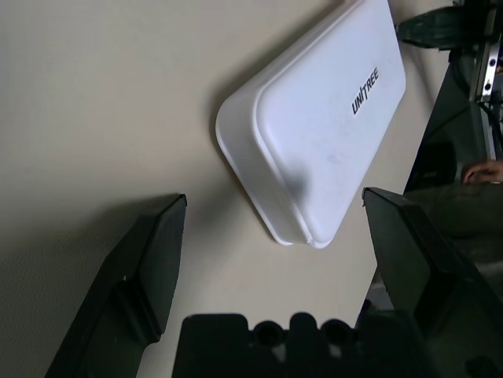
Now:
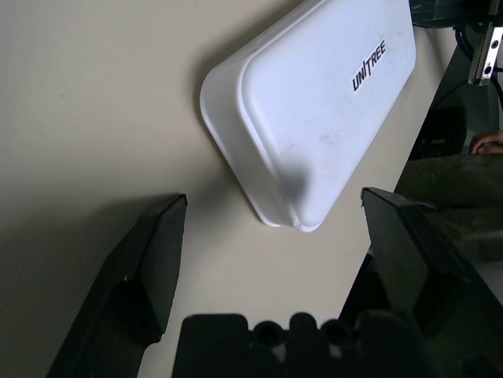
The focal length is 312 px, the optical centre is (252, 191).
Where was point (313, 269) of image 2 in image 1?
[322, 290]
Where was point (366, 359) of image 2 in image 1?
on the gripper
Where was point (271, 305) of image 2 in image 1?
hidden
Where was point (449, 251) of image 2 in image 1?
on the gripper
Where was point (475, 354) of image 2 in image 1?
on the gripper
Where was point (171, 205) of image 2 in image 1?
on the gripper
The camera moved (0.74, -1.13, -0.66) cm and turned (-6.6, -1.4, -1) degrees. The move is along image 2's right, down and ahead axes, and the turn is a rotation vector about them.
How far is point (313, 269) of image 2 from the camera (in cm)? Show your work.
Same point in image 1: (322, 290)
Lens distortion: small
With the camera's turn undone = (322, 290) rotated by (6.6, 1.4, 1) degrees = (326, 253)
Parallax in y = 253 - 269 = -16 px
Pixels from centre = 253 - 191 = 62 px
Depth = (focal length × move down - pixels from centre × move ahead) / parallax = (312 × (-1.13) - 62 × (-0.66)) / (-16) = (-352.56 - (-40.92)) / (-16) = -311.64 / (-16) = 19.5 cm
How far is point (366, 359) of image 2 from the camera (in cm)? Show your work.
Same point in image 1: it moves with the camera, so can't triangulate
Depth ≈ 5.9 cm
